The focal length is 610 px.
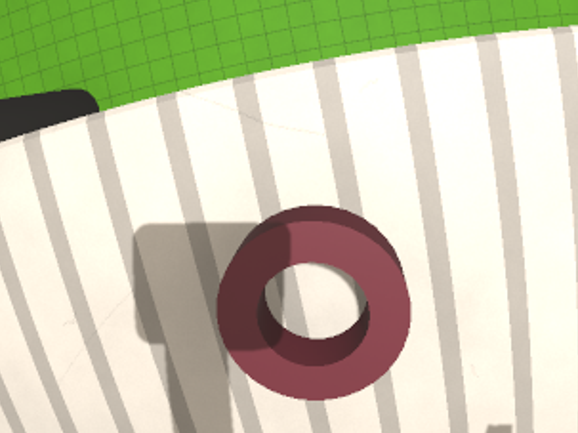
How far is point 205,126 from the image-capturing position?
7.00 inches

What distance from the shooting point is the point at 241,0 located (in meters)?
0.904

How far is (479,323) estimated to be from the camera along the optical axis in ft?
0.607

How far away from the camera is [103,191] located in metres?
0.185

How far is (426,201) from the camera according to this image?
0.177 metres

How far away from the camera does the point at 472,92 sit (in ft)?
0.552

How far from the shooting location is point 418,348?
0.189 meters
